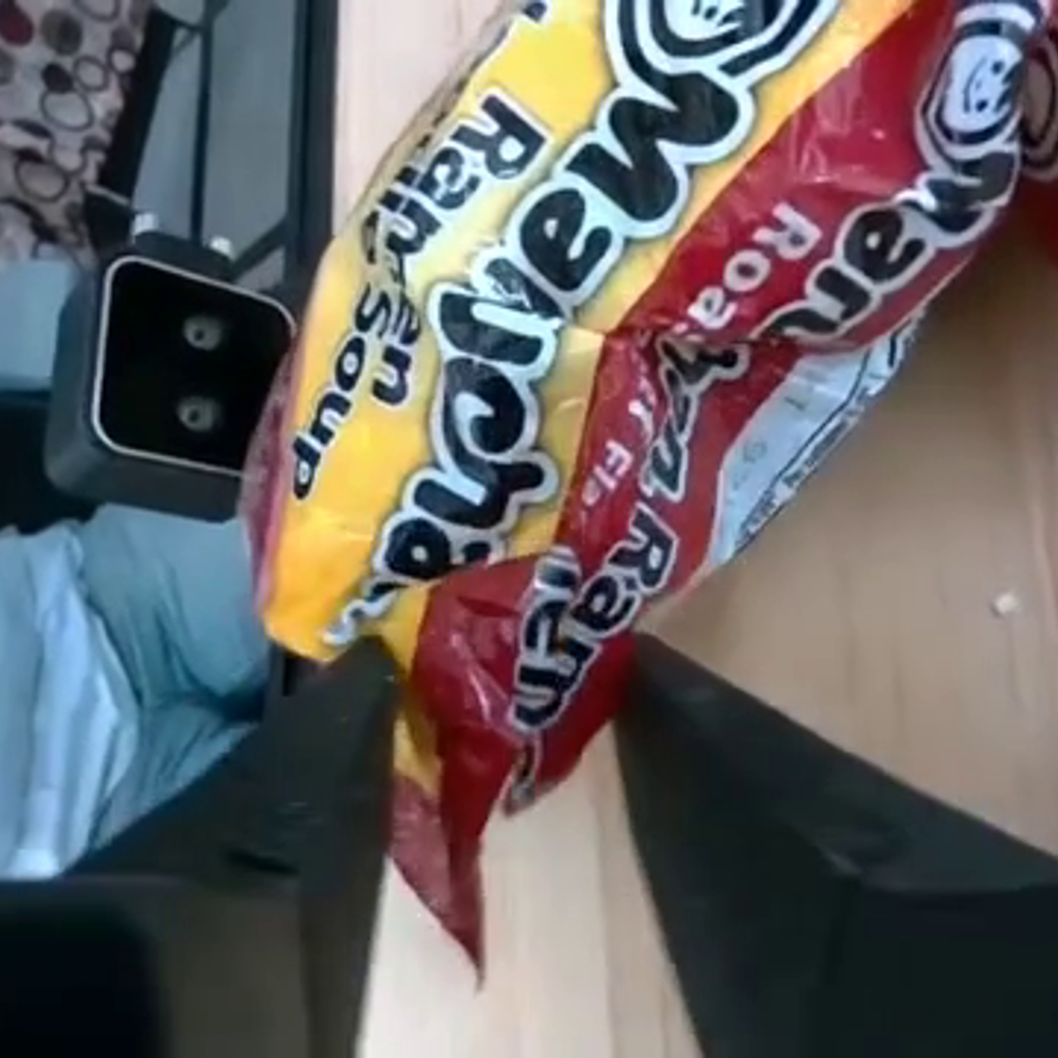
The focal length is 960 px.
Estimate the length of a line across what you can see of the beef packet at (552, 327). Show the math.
Real size ≈ 5.2 cm
Endpoints: (365, 192), (790, 499)
Size in the image = sqrt((790 - 365)^2 + (499 - 192)^2) = 524 px
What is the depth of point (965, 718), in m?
0.105
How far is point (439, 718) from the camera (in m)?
0.094
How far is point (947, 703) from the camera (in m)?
0.107
